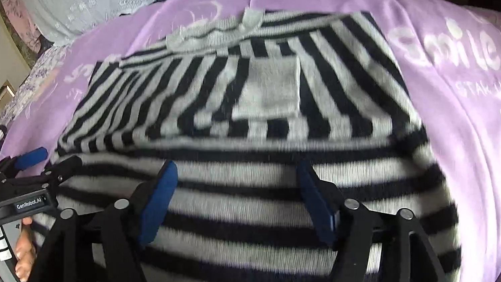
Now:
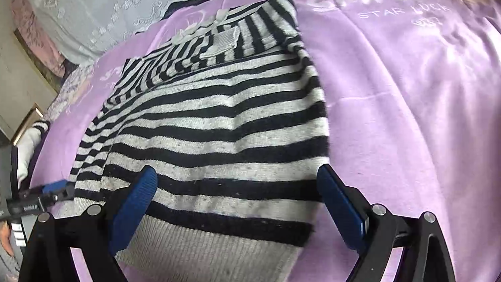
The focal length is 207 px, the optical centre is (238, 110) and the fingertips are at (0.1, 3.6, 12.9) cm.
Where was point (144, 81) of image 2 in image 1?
[119, 126]
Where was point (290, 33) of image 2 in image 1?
[412, 117]
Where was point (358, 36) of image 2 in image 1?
[473, 139]
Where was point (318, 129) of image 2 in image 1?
out of view
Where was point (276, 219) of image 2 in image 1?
out of view
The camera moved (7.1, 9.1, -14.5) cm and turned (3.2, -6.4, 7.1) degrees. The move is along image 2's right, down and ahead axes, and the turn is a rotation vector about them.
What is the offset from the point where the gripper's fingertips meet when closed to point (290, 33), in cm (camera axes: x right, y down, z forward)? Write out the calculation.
Match in image 1: (412, 117)
Lens distortion: too large to triangulate
Depth ≈ 23.4 cm
Right of the camera ≈ 6.3 cm
Down from the camera ≈ -9.3 cm
From the fingertips = (right, down, depth) − fingertips = (6.3, -9.3, 23.4) − (0.1, 3.6, 12.9) = (6.2, -12.9, 10.5) cm
Between the fingers? no
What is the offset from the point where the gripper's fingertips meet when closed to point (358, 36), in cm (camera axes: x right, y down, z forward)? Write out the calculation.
Match in image 1: (473, 139)
Lens distortion: too large to triangulate
Depth ≈ 20.6 cm
Right of the camera ≈ 14.5 cm
Down from the camera ≈ -8.8 cm
From the fingertips = (right, down, depth) − fingertips = (14.5, -8.8, 20.6) − (0.1, 3.6, 12.9) = (14.4, -12.4, 7.7) cm
Between the fingers? no
